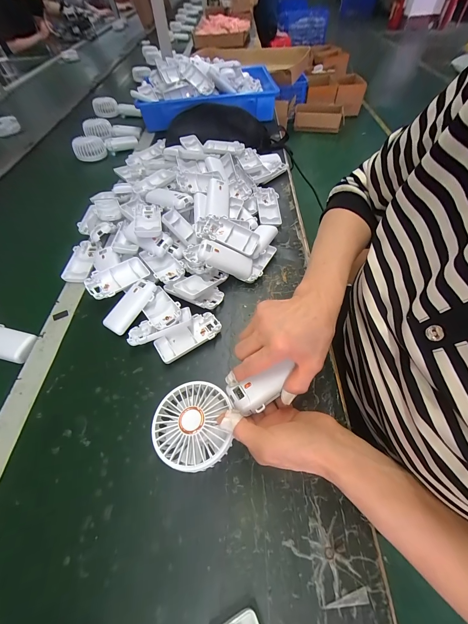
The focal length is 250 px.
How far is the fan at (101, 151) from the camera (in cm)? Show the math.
Edges: (72, 147), (137, 147)
Actual span ≈ 19.9 cm
Span in pixels = 137 − 72 = 65 px
Depth = focal length × actual span ÷ span in pixels = 250 × 19.9 ÷ 65 = 76.5 cm
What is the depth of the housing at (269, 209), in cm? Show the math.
Edges: (265, 187), (270, 225)
Actual span ≈ 7.8 cm
Span in pixels = √((270 − 265)² + (225 − 187)²) = 38 px
Depth = focal length × actual span ÷ span in pixels = 250 × 7.8 ÷ 38 = 51.3 cm
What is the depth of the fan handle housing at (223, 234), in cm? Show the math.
Edges: (197, 221), (258, 245)
Actual span ≈ 11.1 cm
Span in pixels = √((258 − 197)² + (245 − 221)²) = 66 px
Depth = focal length × actual span ÷ span in pixels = 250 × 11.1 ÷ 66 = 42.0 cm
